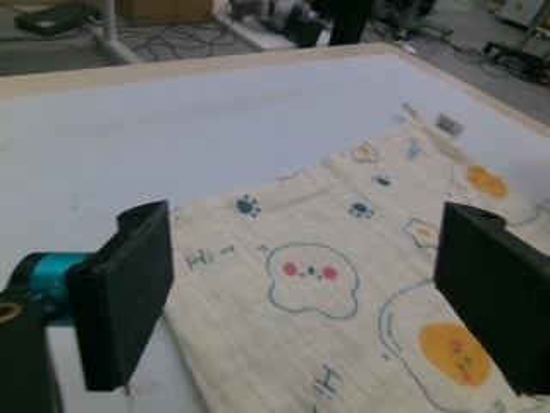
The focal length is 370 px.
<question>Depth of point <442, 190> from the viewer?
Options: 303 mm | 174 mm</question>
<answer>303 mm</answer>
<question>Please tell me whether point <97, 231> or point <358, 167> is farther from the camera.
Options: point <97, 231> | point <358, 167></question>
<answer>point <358, 167></answer>
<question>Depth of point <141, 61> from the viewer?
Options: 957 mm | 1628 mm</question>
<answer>1628 mm</answer>
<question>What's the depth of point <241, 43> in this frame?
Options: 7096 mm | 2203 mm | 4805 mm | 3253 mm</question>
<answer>2203 mm</answer>
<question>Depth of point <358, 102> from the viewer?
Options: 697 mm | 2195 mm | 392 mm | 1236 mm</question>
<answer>392 mm</answer>
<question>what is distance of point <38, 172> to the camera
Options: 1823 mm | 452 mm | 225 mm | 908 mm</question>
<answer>225 mm</answer>
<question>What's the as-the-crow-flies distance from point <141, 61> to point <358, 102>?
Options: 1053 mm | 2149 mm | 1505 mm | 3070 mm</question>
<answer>1505 mm</answer>
